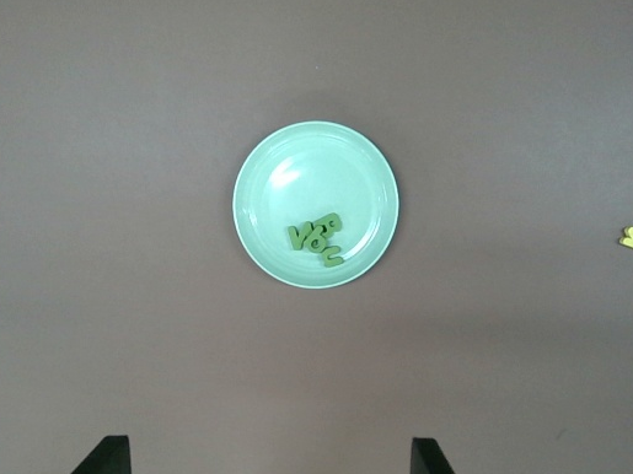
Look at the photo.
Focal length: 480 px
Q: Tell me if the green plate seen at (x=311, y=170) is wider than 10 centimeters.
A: Yep
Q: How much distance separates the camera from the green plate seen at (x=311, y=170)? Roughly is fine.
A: Approximately 59 centimeters
